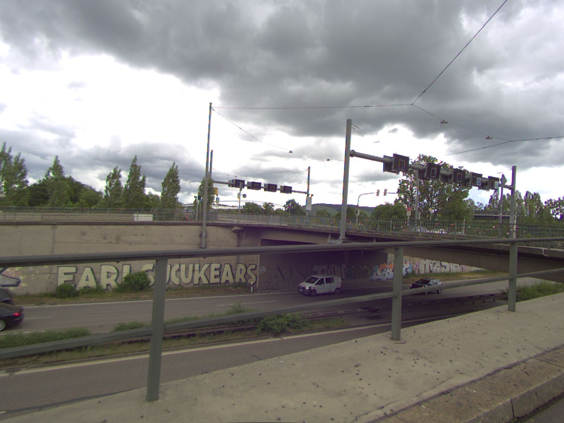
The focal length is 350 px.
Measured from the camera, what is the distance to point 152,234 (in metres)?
32.3

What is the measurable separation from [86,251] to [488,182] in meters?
38.8

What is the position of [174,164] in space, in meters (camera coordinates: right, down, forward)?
(-14.09, -5.88, 44.69)

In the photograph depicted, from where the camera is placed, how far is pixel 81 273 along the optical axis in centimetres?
2896

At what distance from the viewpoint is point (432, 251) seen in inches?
842

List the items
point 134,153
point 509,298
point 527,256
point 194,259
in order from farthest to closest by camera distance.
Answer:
point 134,153 > point 509,298 > point 194,259 > point 527,256

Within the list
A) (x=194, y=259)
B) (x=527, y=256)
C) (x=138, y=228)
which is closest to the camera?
(x=527, y=256)

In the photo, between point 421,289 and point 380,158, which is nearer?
point 380,158

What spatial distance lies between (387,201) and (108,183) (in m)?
56.2

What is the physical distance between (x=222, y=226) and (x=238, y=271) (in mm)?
5126

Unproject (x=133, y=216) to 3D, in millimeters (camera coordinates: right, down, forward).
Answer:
(-16412, 566, 37371)

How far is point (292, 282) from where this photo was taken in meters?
40.5

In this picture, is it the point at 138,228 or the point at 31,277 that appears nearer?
the point at 31,277

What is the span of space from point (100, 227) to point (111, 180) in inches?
521

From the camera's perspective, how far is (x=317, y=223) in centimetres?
3193

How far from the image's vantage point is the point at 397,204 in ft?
244

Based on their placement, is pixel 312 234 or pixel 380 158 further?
pixel 312 234

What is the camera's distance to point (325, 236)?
91.2ft

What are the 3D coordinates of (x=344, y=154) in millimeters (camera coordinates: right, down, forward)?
(4465, -3916, 25389)

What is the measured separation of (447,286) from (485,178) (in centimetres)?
1537

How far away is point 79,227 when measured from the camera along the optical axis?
28952 mm

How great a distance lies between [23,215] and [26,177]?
11.6m

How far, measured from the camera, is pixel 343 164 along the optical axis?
25465mm
